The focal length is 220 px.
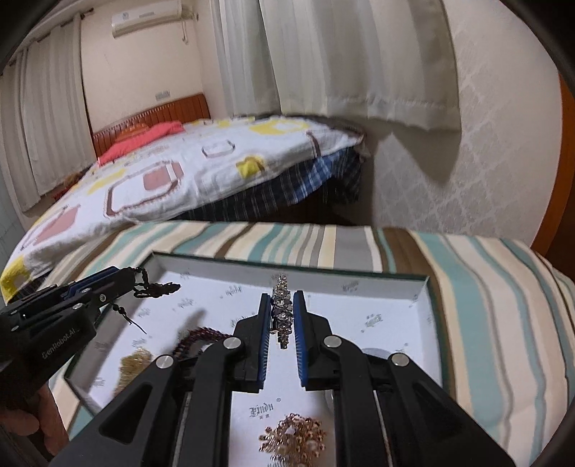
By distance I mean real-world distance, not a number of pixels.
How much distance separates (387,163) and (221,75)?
1369 mm

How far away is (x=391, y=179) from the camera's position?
73.2 cm

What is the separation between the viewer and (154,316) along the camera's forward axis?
215 millimetres

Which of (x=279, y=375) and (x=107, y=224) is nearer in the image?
(x=279, y=375)

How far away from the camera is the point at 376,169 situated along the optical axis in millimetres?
767

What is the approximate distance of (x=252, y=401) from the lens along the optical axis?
0.460 feet

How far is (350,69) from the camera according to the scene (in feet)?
1.744

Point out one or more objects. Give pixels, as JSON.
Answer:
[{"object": "dark bracelet", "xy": [158, 288]}, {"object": "dark red beaded string", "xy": [199, 338]}]

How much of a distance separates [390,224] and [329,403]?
84.6 centimetres

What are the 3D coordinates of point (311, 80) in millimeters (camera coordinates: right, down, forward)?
(117, -641, 672)

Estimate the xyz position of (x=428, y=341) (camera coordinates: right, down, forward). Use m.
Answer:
(0.126, 0.082, 0.144)

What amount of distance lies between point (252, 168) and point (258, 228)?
315 millimetres

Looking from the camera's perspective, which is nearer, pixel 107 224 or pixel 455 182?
pixel 107 224

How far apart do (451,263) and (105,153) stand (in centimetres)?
253.0

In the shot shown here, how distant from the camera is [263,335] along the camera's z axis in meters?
0.081

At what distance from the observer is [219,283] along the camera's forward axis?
0.808 feet

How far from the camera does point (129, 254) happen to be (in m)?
0.322

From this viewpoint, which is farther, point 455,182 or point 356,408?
point 455,182
